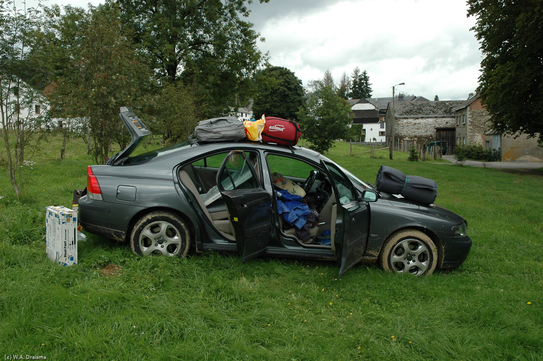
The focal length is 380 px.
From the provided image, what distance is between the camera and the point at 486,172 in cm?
2111

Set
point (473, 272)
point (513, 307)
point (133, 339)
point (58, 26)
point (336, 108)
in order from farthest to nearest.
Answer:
point (336, 108), point (58, 26), point (473, 272), point (513, 307), point (133, 339)

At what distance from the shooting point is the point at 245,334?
3168mm

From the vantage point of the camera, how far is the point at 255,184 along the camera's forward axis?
14.4 ft

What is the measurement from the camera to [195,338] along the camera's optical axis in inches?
120

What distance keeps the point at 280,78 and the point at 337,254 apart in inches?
2192

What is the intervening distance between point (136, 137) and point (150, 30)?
67.5 ft

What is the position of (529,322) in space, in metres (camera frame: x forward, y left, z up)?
(3.53, -2.38, -1.31)

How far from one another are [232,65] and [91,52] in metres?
16.9

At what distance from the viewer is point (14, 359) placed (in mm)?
2619

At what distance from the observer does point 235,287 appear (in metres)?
3.89

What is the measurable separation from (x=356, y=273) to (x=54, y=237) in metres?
3.43

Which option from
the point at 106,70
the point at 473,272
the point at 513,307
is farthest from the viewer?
the point at 106,70

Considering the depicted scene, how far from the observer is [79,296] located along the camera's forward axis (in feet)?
11.2

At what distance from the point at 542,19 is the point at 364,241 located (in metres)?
19.4

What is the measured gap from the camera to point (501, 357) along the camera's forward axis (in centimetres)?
310

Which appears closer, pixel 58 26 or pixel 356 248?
pixel 356 248

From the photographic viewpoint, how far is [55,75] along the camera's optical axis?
12336 millimetres

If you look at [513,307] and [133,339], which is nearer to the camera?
[133,339]

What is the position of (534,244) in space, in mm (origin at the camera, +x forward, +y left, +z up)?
(6301, -4329, -1053)

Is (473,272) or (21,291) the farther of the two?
(473,272)

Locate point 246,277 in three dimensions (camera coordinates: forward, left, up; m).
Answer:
(4.28, 0.28, -1.08)

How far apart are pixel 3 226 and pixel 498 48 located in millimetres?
24871
